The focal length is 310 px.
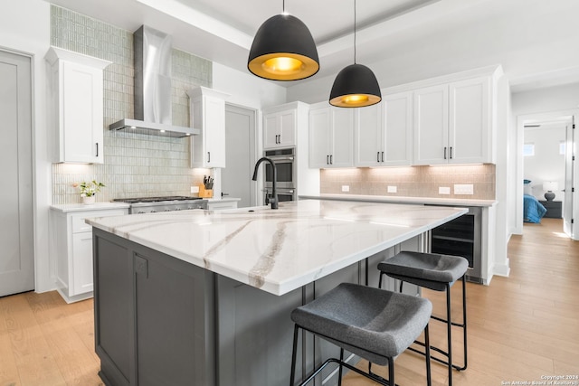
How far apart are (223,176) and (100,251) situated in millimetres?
3321

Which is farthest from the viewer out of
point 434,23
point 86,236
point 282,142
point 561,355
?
point 282,142

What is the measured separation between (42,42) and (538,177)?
11.7 m

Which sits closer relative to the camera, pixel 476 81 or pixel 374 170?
pixel 476 81

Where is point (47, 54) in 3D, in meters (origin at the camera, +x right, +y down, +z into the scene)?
(-2.44, -1.40, 3.16)

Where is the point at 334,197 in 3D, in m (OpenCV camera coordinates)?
(0.69, 0.07, 4.84)

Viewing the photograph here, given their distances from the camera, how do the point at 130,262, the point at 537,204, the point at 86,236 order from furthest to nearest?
the point at 537,204
the point at 86,236
the point at 130,262

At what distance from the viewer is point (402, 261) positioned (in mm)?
1937

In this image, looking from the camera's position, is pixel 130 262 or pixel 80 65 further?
pixel 80 65

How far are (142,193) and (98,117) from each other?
41.4 inches

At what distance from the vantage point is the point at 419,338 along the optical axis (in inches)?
90.4

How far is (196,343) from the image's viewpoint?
3.56 feet

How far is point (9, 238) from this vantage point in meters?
3.16

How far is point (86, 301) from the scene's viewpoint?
306cm

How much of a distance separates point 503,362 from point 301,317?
1673mm

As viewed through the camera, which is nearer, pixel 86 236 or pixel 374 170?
pixel 86 236

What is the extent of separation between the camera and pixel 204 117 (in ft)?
14.2

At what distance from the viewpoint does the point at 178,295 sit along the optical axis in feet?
3.86

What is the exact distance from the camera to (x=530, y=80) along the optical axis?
12.7 ft

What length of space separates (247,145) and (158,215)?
3.57 m

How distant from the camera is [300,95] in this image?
585 centimetres

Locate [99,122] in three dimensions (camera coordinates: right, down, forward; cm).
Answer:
(-206, -76, 339)

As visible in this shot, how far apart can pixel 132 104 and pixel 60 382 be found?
3.14 m
